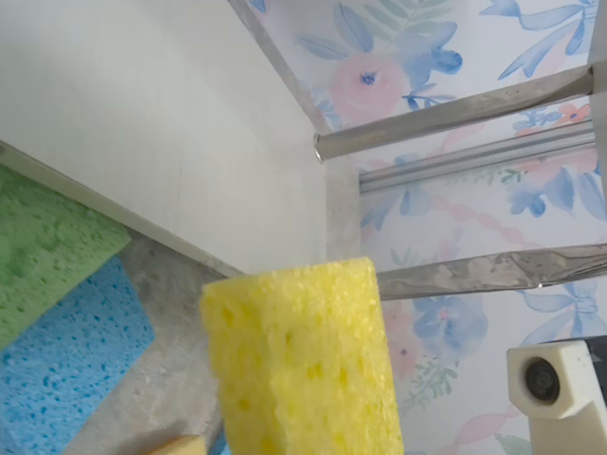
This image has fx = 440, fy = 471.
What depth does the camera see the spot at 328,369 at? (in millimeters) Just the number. 113
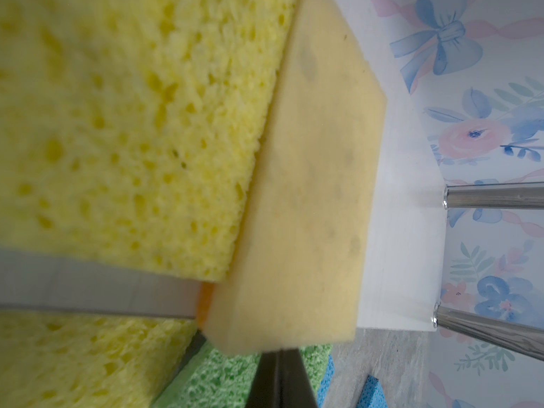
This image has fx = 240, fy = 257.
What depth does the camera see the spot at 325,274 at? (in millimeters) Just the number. 88
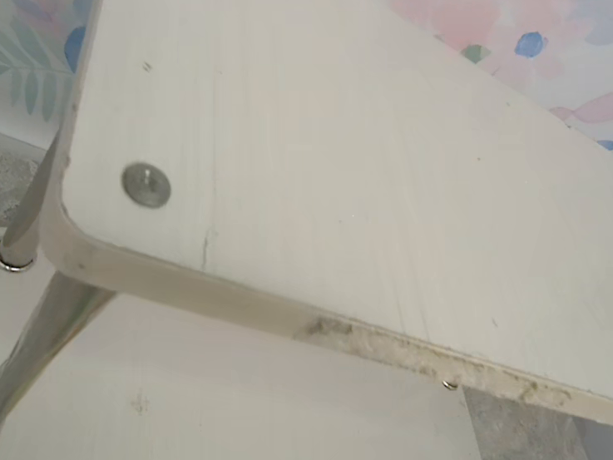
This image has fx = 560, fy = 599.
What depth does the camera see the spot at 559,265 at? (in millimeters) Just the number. 258
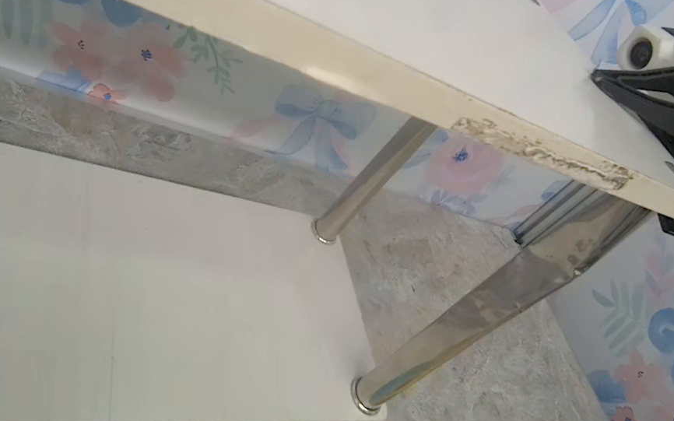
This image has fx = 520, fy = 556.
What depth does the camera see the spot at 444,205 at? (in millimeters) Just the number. 912
